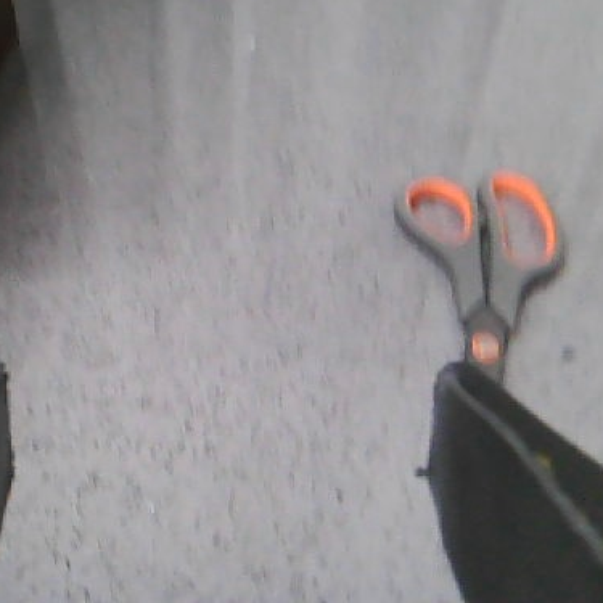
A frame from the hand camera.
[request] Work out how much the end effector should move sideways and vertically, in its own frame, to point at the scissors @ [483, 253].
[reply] Right 0.121 meters, down 0.083 meters.
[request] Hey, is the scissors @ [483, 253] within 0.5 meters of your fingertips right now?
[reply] Yep.
